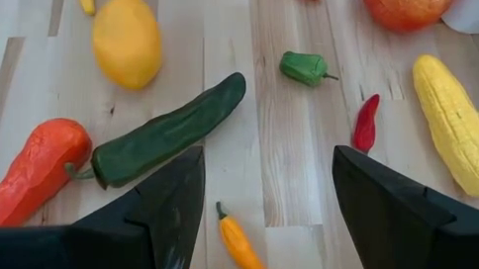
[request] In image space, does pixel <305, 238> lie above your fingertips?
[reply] No.
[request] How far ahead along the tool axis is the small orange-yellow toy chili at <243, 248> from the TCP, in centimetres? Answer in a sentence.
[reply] Measured along the approach axis, the fingertips are short of the small orange-yellow toy chili at <243, 248> by 7.7 cm.
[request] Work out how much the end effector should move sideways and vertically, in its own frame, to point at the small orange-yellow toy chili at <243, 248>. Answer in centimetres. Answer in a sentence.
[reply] It's 0.8 cm to the left and 11.4 cm down in the gripper's frame.
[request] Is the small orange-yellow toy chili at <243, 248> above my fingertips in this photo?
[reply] No.
